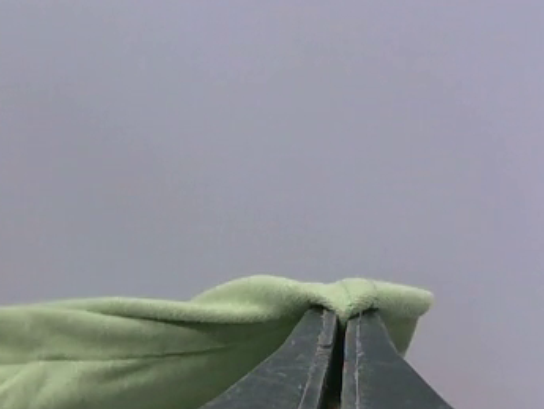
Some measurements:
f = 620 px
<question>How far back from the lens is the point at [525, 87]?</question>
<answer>approx. 56.7 cm</answer>
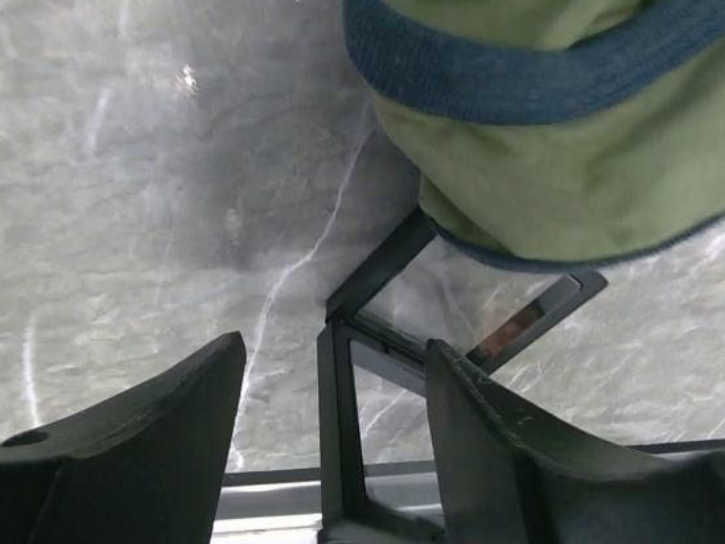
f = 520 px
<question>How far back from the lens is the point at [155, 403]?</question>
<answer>approx. 9.1 cm</answer>
